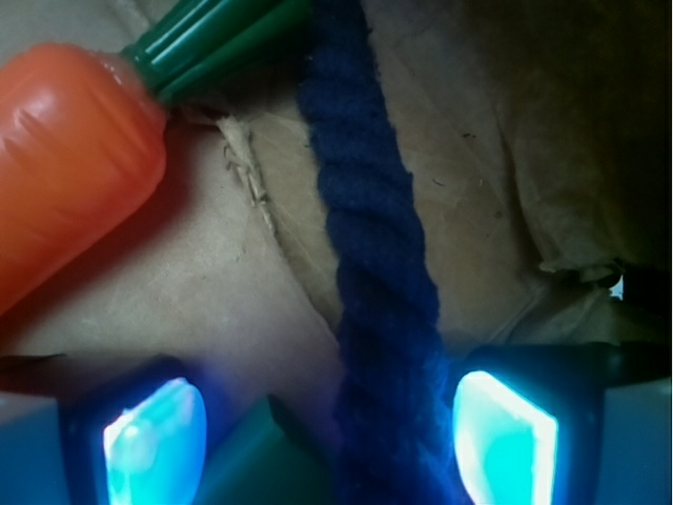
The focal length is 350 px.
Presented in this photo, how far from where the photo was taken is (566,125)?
0.076 meters

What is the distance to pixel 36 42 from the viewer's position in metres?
0.067

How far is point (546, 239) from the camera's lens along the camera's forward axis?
8.1 centimetres

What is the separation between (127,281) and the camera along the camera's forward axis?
0.068 m

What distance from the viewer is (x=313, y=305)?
76 mm

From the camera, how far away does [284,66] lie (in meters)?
0.078

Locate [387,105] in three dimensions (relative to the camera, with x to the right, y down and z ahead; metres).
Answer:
(0.017, -0.037, 0.084)

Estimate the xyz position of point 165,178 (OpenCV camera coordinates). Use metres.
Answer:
(-0.032, -0.016, 0.071)

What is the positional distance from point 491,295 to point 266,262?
0.056 meters

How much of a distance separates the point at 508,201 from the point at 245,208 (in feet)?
0.211

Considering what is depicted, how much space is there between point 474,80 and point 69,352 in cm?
10.9

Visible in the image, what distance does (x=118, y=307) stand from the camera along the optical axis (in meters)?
0.067

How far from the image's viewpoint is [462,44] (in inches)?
3.23

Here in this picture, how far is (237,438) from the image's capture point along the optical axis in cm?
6.7

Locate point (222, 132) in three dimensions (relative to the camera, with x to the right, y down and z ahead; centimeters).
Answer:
(-2.1, -2.7, 7.4)

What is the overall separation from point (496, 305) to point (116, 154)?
0.285ft

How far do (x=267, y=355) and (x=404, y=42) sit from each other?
82 mm
